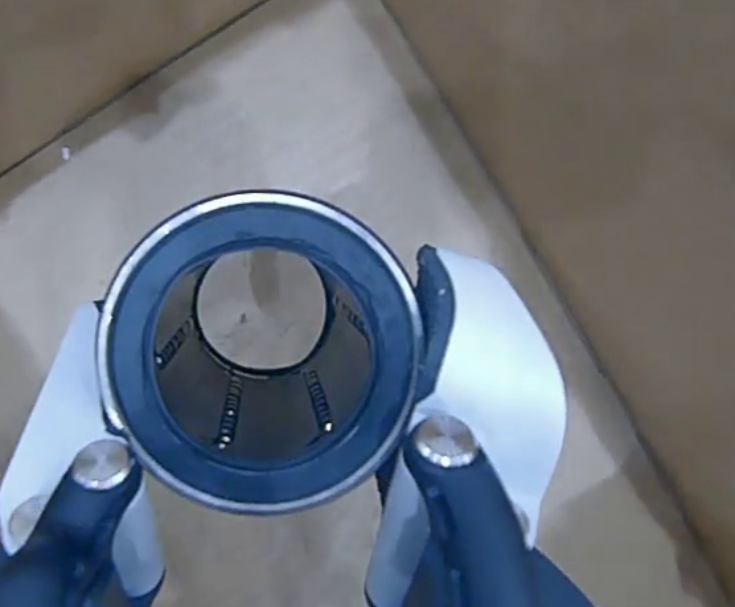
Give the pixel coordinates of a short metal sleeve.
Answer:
(257, 425)

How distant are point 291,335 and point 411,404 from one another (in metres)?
0.131

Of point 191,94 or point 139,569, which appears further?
point 191,94

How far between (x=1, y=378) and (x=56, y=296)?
0.035 meters

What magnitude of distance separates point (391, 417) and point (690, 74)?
77mm

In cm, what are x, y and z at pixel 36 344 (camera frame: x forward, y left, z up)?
(20.6, 11.7, -1.4)

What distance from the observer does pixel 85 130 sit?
7.96 inches

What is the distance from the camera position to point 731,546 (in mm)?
214

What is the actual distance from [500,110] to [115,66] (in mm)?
114

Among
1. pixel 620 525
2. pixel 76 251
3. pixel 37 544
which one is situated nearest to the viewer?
pixel 37 544

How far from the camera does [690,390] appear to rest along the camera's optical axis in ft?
0.586

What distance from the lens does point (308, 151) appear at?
213mm

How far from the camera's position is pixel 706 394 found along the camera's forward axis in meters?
0.172

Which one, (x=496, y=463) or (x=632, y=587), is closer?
(x=496, y=463)

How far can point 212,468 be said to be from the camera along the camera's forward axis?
0.311 ft

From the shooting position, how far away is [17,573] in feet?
0.226

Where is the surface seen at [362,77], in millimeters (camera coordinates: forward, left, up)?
(213, 3, 76)

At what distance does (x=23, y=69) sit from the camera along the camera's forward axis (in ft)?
0.485
